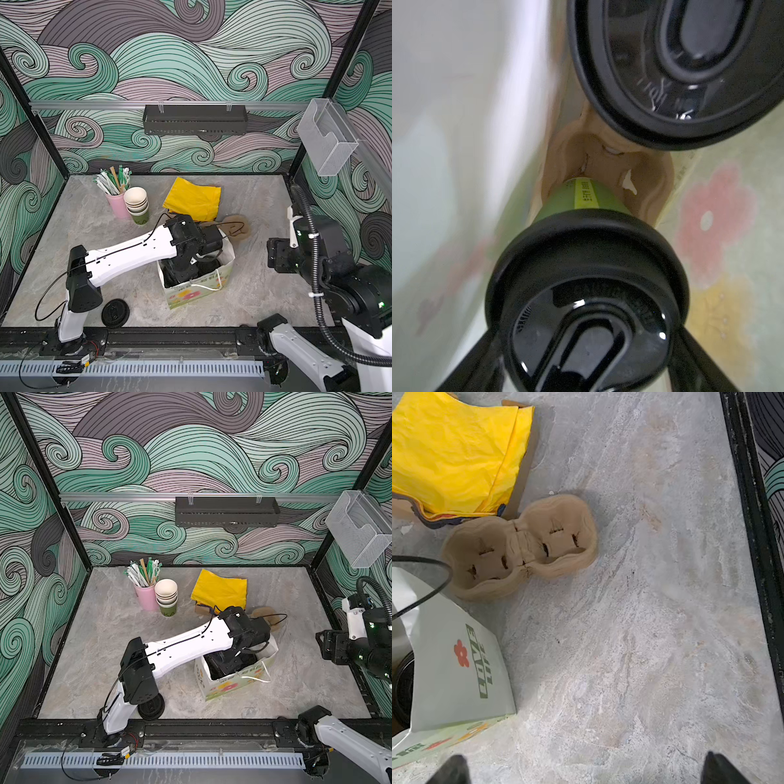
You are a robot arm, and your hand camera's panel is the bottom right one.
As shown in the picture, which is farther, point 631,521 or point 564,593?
point 631,521

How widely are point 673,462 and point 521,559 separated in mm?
327

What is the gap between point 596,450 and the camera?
580 millimetres

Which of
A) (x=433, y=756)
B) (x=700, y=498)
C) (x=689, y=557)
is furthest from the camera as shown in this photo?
(x=700, y=498)

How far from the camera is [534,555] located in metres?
0.447

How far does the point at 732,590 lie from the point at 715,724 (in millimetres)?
188

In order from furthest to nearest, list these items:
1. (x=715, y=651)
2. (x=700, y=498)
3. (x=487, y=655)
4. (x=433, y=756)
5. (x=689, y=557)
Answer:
(x=700, y=498) > (x=689, y=557) > (x=715, y=651) > (x=433, y=756) > (x=487, y=655)

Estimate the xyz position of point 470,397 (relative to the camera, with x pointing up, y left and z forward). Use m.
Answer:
(0.344, 0.227, 0.616)

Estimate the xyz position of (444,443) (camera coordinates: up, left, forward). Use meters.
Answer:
(0.223, 0.237, 0.524)

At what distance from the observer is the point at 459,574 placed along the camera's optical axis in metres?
0.444

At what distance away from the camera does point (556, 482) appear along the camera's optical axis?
0.555 metres

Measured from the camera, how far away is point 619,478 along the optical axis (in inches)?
22.15

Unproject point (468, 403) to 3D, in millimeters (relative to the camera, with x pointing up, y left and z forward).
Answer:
(330, 229, 611)

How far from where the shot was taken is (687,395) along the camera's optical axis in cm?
62.8

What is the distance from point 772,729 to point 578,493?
0.437m

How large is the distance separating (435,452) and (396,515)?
4.60 inches

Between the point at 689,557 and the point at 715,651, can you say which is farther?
the point at 689,557

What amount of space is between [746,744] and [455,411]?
65.4cm

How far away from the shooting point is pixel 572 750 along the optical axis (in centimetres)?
42.2

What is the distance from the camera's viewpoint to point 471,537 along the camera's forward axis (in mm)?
465

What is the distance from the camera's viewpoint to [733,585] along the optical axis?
19.77 inches

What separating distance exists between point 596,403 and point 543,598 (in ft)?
1.234

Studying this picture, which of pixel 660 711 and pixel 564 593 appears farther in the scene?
pixel 564 593
